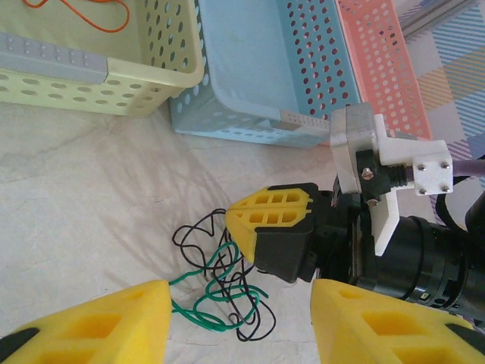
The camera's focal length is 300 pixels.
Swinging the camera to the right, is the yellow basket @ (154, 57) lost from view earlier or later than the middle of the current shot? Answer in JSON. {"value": "earlier"}
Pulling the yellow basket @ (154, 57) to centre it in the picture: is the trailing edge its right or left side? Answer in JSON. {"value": "left"}
